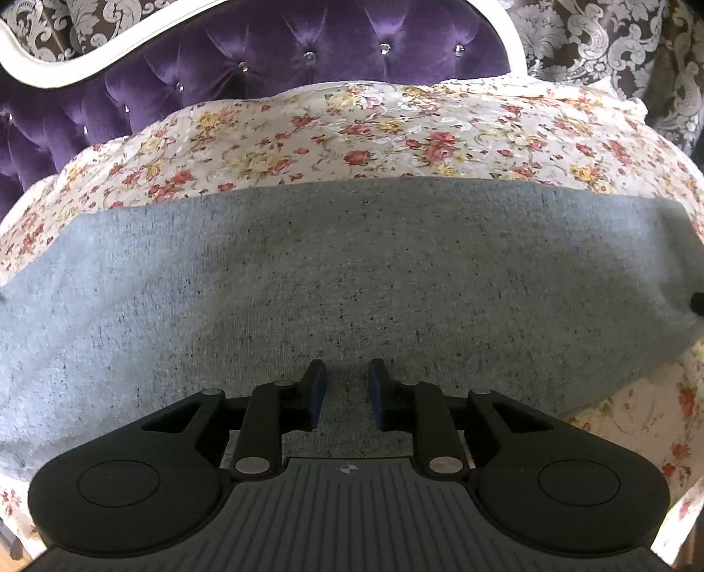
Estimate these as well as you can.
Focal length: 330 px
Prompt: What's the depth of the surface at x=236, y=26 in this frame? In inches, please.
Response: 11.6 inches

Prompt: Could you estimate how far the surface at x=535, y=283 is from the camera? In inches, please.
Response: 6.9 inches

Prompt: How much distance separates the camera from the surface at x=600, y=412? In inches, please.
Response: 5.2 inches

